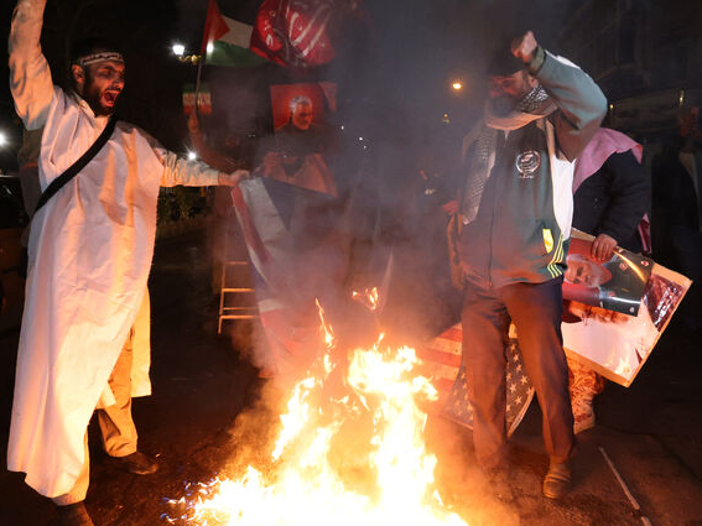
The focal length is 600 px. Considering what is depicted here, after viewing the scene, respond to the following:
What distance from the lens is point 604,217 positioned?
343 centimetres

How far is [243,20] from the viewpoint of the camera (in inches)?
252

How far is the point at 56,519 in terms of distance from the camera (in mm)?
2822

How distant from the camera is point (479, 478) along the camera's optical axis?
319cm

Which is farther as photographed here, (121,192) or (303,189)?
(303,189)

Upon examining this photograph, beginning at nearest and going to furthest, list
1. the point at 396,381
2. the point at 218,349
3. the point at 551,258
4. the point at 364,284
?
the point at 551,258
the point at 396,381
the point at 364,284
the point at 218,349

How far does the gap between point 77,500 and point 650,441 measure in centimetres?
320

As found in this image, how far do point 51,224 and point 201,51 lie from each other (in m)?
3.32

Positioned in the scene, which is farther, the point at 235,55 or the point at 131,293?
the point at 235,55

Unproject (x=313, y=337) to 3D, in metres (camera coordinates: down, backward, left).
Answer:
(0.48, -3.86, 0.24)

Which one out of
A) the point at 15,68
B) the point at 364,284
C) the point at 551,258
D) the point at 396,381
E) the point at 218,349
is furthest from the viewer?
the point at 218,349

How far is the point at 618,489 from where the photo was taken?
10.1 ft

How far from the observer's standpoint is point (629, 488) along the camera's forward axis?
3092 mm

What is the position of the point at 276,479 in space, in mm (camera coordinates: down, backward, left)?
(1101, -3065, 377)

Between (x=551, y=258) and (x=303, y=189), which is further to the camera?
(x=303, y=189)

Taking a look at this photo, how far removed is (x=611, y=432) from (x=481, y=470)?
3.50 feet

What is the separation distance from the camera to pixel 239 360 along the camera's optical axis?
17.4 ft

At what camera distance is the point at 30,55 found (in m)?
2.45

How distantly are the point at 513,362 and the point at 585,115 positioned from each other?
166 centimetres

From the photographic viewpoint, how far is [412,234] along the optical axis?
15.0ft

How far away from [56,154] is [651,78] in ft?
66.1

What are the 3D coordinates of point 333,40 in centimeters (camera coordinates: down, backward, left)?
(-204, -543, 16)

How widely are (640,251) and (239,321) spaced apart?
4069 millimetres
